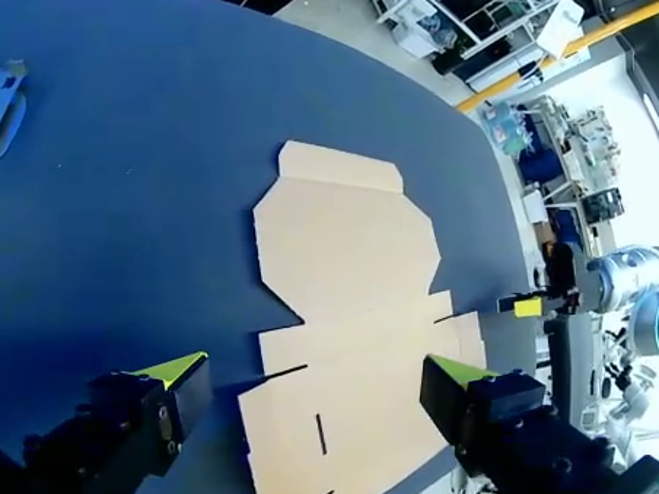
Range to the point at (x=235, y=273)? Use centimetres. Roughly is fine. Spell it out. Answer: twenty-four centimetres
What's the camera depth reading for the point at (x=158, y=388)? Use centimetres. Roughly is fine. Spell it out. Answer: six centimetres
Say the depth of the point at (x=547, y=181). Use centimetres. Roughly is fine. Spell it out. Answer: three hundred forty-eight centimetres
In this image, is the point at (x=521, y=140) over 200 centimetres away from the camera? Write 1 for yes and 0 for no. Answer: 1
